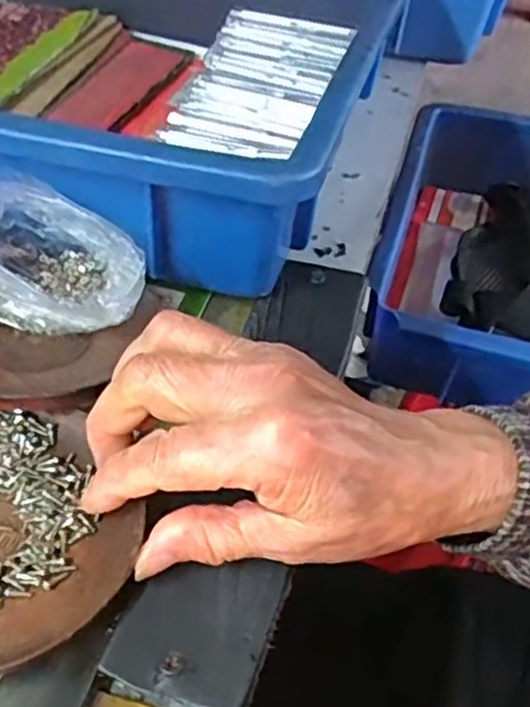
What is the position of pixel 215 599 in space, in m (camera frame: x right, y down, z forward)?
(-0.017, 0.087, 0.242)

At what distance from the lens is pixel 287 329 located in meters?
0.34

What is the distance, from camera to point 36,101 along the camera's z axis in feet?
1.49

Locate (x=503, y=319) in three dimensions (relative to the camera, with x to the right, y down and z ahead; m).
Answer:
(0.160, -0.020, 0.504)

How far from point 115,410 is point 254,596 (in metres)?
0.08

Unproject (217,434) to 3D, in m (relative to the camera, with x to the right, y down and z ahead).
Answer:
(-0.015, 0.026, 0.223)

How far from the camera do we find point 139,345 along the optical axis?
25.3cm

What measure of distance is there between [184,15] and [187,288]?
308 mm

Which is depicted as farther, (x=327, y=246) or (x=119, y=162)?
(x=327, y=246)

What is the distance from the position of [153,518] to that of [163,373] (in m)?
0.06

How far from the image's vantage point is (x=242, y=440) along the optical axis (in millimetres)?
218

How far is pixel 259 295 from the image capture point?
348mm

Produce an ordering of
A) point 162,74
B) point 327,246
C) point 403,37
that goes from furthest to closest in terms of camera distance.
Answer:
point 403,37 → point 162,74 → point 327,246

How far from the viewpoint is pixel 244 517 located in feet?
0.77

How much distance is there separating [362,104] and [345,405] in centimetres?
32.1

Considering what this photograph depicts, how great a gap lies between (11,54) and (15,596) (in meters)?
0.38

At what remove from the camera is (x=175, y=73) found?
506mm

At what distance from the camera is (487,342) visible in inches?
17.73

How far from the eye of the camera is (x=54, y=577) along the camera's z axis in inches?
9.44

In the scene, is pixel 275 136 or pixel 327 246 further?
pixel 275 136

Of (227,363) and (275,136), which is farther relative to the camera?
(275,136)

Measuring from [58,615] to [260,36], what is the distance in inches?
16.45

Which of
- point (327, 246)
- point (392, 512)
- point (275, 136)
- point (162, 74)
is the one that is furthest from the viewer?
point (162, 74)
